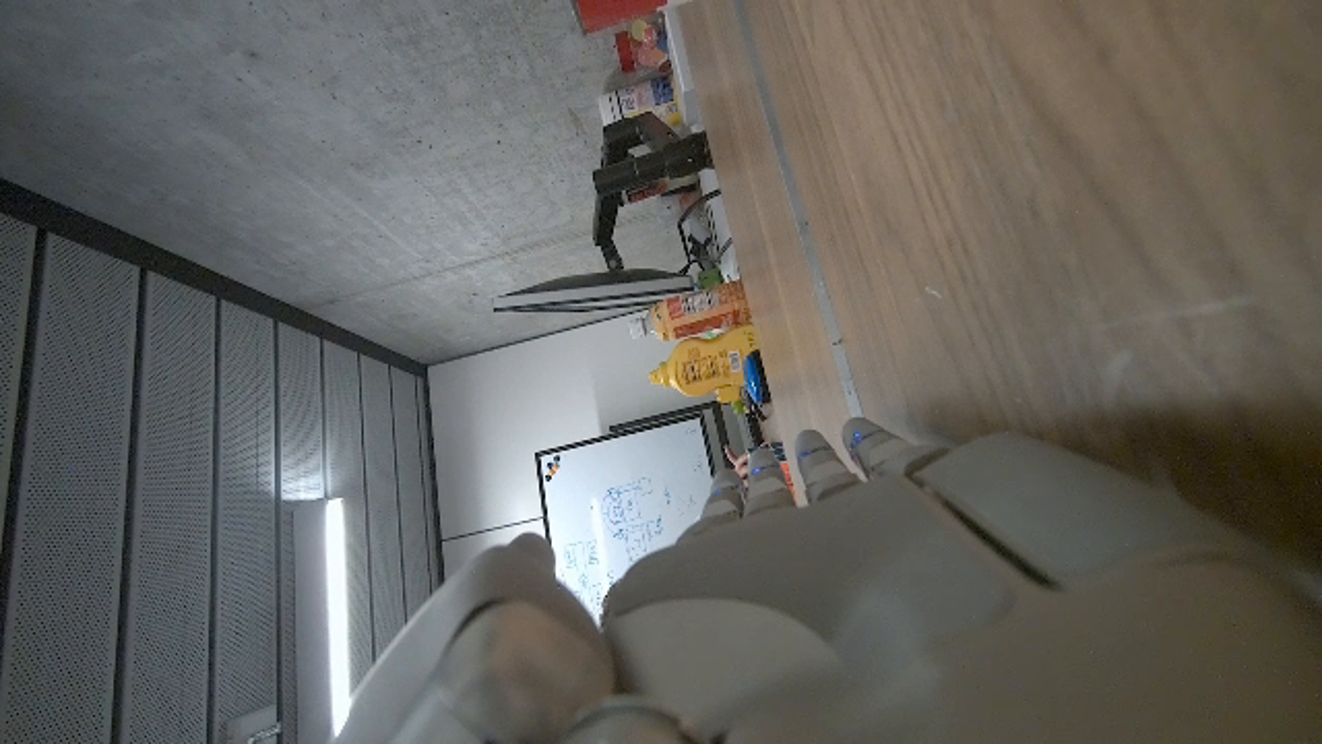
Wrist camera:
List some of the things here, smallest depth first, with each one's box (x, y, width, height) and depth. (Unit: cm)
1. blue object: [744, 351, 26, 54], 64.9 cm
2. black monitor arm: [593, 112, 120, 159], 65.7 cm
3. orange bottle: [630, 281, 122, 60], 74.3 cm
4. yellow mustard bottle: [649, 324, 109, 79], 74.4 cm
5. black monitor: [494, 269, 200, 43], 81.0 cm
6. whiteboard: [537, 415, 176, 203], 194.9 cm

